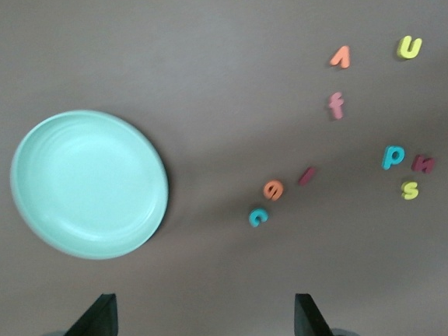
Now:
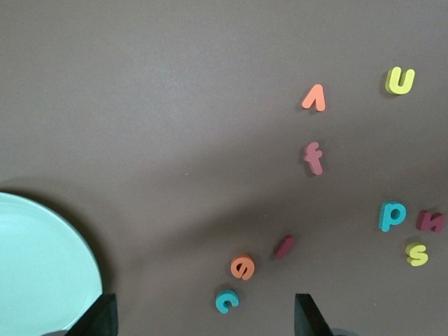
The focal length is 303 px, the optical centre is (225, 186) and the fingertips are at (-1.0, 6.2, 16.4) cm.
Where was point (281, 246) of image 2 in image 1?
[305, 175]
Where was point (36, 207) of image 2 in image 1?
[121, 126]
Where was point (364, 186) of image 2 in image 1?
[373, 131]
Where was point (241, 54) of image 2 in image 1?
[287, 18]
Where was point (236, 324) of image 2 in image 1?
[263, 237]
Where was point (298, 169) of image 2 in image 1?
[323, 113]
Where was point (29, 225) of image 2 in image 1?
[113, 143]
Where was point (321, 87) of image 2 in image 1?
[347, 48]
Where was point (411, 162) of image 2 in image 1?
[412, 114]
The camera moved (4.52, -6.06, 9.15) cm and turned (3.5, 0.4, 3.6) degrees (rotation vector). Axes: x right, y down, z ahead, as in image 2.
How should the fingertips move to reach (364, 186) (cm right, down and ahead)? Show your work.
In image 1: (373, 131)
Lens distortion: small
With the camera's turn undone = (373, 131) rotated by (-3.5, -0.4, -3.6) degrees = (366, 141)
Disparity in y = 141 - 186 = -45 px
Pixels from centre = 141 - 186 = -45 px
Depth = (focal length * move down - pixels from centre * move ahead) / disparity = (303 * (-6.06) - (-45) * 9.15) / (-45) = (-1836.18 - (-411.75)) / (-45) = -1424.43 / (-45) = 31.7 cm
Right of the camera = (x - centre x) * depth / focal length = (364 - 225) * 31.7 / 303 = 14.5 cm
Down from the camera = (y - centre y) * depth / focal length = (186 - 186) * 31.7 / 303 = 0.0 cm
From the fingertips = (right, down, depth) - fingertips = (14.5, 0.0, 31.7) - (-1.0, 6.2, 16.4) = (15.5, -6.2, 15.3) cm
Between the fingers? no
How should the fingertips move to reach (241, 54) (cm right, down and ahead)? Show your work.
In image 1: (287, 18)
Lens distortion: small
With the camera's turn undone = (287, 18) rotated by (-3.5, -0.4, -3.6) degrees = (273, 38)
Disparity in x = 273 - 241 = 32 px
Pixels from centre = 273 - 225 = 48 px
Depth = (focal length * move right - pixels from centre * move ahead) / disparity = (303 * 4.52 - 48 * 9.15) / 32 = (1369.56 - 439.2) / 32 = 930.36 / 32 = 29.1 cm
Right of the camera = (x - centre x) * depth / focal length = (241 - 225) * 29.1 / 303 = 1.5 cm
Down from the camera = (y - centre y) * depth / focal length = (54 - 186) * 29.1 / 303 = -12.7 cm
From the fingertips = (right, down, depth) - fingertips = (1.5, -12.7, 29.1) - (-1.0, 6.2, 16.4) = (2.5, -18.9, 12.7) cm
Between the fingers? no
